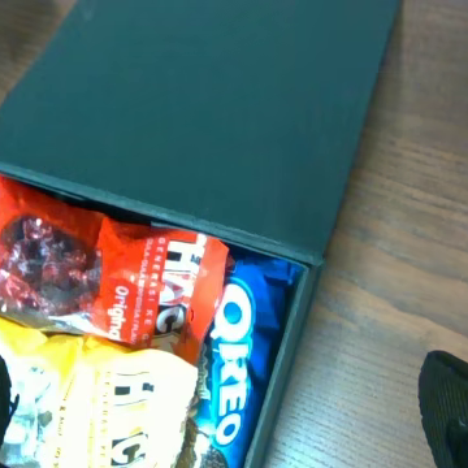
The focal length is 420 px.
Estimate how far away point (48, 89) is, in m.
0.245
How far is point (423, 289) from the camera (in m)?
0.237
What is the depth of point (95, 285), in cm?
23.3
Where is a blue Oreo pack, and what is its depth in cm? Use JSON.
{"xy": [245, 333], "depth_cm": 22.2}
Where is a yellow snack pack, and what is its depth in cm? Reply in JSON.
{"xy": [103, 394], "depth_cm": 21.4}
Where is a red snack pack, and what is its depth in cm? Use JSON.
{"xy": [95, 274], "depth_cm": 23.8}
